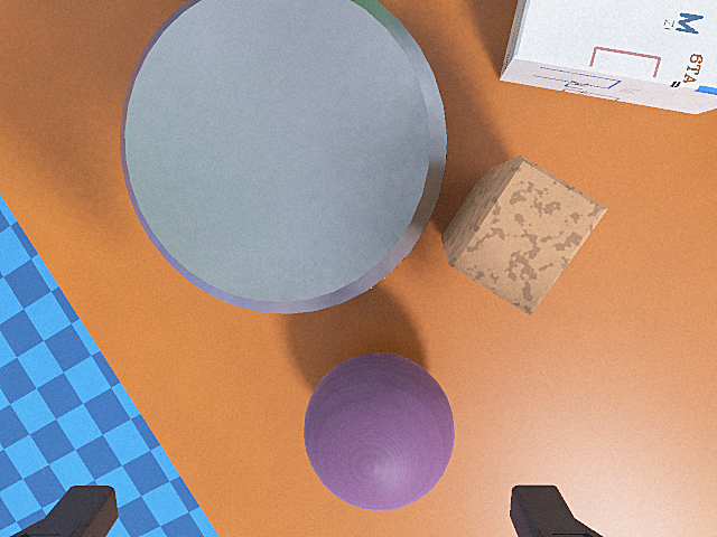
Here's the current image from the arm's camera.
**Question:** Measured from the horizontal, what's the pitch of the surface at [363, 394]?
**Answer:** 50°

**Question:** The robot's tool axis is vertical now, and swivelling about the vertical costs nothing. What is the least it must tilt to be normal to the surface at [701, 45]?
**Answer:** 0°

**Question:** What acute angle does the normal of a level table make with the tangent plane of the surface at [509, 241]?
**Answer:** 90°

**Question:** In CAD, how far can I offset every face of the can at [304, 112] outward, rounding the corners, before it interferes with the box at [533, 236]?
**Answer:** 0.6 cm

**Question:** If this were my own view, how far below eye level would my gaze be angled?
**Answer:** 78°

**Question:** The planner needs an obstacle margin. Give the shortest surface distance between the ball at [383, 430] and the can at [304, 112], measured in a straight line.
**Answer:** 1.8 cm

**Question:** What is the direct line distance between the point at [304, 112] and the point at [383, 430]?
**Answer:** 8.0 cm

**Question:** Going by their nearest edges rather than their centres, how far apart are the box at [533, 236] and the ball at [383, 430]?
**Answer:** 3.3 cm

